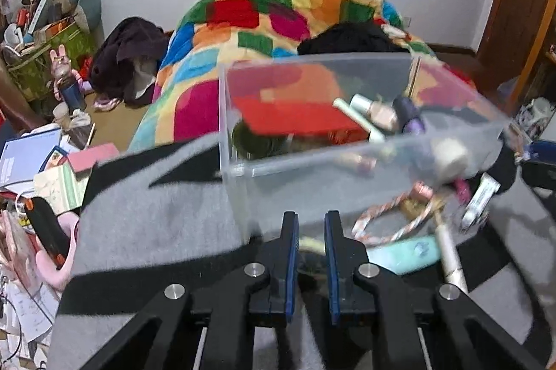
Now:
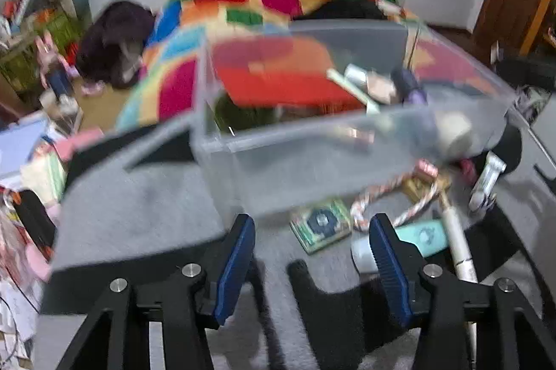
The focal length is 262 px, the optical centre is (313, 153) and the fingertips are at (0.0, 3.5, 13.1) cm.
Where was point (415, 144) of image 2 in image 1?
[413, 168]
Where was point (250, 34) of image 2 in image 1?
[263, 61]
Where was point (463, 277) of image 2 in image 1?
[453, 287]
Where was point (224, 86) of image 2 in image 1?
[241, 116]
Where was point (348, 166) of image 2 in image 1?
[352, 189]
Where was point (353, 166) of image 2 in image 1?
[357, 188]
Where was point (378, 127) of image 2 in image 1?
[380, 154]
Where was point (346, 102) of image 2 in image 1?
[351, 130]
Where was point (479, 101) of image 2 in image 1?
[473, 128]
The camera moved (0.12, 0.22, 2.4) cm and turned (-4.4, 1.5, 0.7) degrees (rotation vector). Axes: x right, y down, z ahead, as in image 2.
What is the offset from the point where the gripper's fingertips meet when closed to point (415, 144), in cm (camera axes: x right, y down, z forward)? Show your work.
Same point in image 1: (413, 168)
Lens distortion: too large to triangulate
Depth by eye ≈ 17.2 cm
Right of the camera ≈ 7.1 cm
Down from the camera ≈ -0.7 cm
From the fingertips = (right, down, depth) - fingertips = (7.1, -0.7, 17.2) - (0.0, 3.5, 13.1) = (7.1, -4.2, 4.1) cm
Between the fingers? no
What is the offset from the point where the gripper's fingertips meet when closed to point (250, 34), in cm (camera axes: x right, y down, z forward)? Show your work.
Same point in image 1: (263, 61)
Lens distortion: too large to triangulate
Depth by eye ≈ 22.6 cm
Right of the camera ≈ -5.9 cm
Down from the camera ≈ -11.3 cm
From the fingertips = (right, down, depth) - fingertips = (-5.9, -11.3, 22.6) - (0.0, 3.5, 13.1) = (-5.9, -14.8, 9.5) cm
Between the fingers? no
